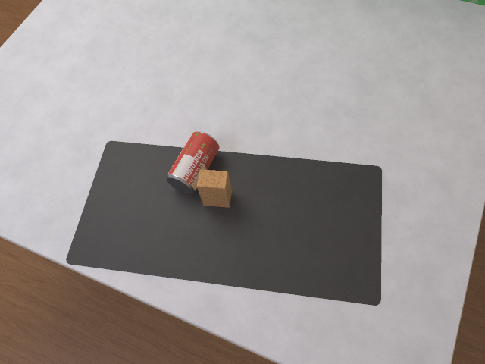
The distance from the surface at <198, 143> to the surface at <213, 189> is 12.0cm.
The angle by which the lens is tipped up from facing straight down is 28 deg.
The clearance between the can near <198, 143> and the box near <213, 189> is 1.0cm.
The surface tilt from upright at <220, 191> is 2 deg.
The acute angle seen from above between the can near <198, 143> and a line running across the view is 65 deg.
